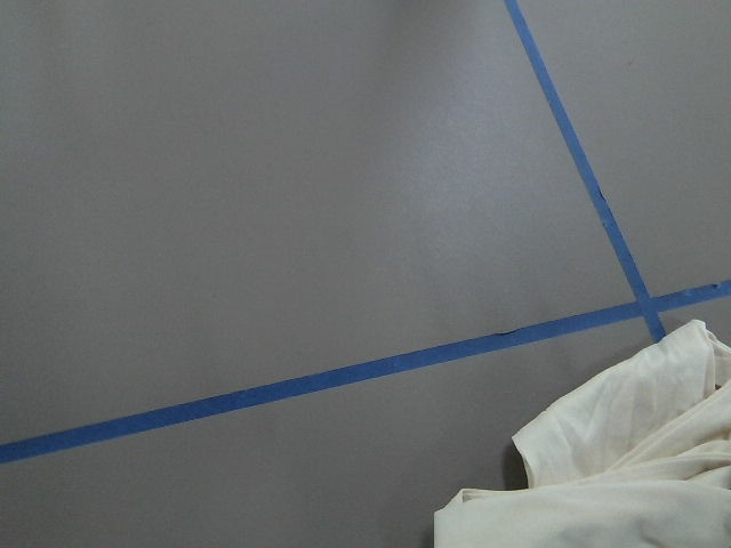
In this image, the depth of the spot at pixel column 565, row 462 is roughly 0.29 meters.
Between the spot at pixel column 57, row 154 and the spot at pixel column 27, row 472, the distance is 0.20 meters.
Looking at the spot at pixel column 193, row 120 and the spot at pixel column 27, row 472, the one further back is the spot at pixel column 193, row 120.
In camera coordinates, the spot at pixel column 57, row 154 has a depth of 0.35 meters.
